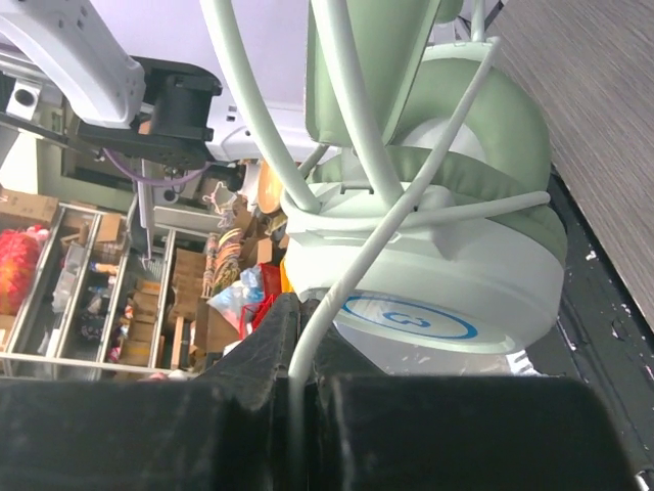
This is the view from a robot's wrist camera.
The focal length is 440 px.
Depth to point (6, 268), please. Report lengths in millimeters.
3255 millimeters
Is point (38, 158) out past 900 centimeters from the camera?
nope
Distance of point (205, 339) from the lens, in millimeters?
3559 millimeters
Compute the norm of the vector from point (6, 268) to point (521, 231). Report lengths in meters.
4.003 meters
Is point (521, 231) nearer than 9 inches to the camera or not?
yep
